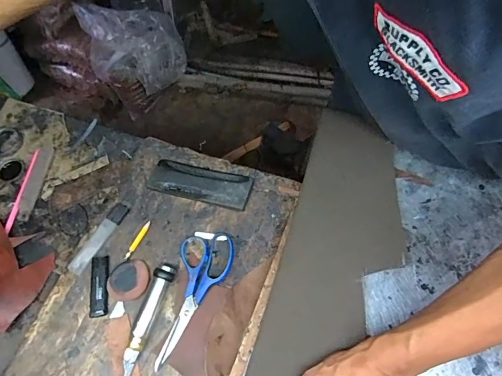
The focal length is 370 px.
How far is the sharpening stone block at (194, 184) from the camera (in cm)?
55.3
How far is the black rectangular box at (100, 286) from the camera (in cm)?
50.0
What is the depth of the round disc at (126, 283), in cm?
49.5
